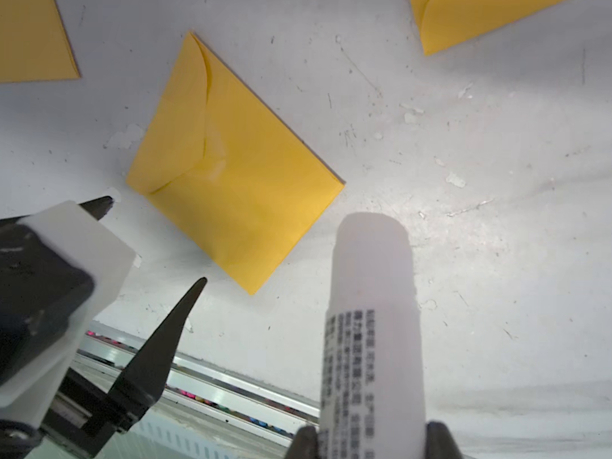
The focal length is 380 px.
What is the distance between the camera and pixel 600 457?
0.20m

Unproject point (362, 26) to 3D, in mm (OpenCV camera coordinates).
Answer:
(27, -85, 170)

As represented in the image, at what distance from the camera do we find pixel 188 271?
291mm

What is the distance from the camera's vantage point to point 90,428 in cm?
18.8

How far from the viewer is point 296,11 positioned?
0.18 meters

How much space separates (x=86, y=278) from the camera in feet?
0.45

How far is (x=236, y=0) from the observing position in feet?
0.63

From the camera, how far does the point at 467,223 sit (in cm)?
18.5

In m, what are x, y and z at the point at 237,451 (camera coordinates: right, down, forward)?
(-0.058, 0.188, 0.364)

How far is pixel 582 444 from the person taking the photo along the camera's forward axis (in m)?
0.21

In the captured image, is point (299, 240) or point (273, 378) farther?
point (273, 378)

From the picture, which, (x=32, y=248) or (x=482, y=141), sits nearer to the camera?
(x=32, y=248)

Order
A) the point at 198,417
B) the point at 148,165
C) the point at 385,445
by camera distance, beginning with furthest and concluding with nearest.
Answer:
the point at 198,417 → the point at 148,165 → the point at 385,445

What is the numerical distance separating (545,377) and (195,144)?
9.47 inches

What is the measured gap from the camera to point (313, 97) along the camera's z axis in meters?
0.20

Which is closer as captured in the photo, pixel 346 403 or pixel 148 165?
pixel 346 403

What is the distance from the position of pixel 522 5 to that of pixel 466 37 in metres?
0.02

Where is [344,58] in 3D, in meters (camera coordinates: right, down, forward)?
(0.019, -0.076, 0.180)

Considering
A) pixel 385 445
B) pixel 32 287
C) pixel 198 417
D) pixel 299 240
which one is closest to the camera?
pixel 385 445

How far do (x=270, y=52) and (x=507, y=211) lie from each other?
0.14 m

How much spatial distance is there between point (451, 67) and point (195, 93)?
0.14 meters

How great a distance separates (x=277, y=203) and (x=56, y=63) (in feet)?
0.52

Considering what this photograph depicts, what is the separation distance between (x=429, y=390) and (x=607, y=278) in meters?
0.13
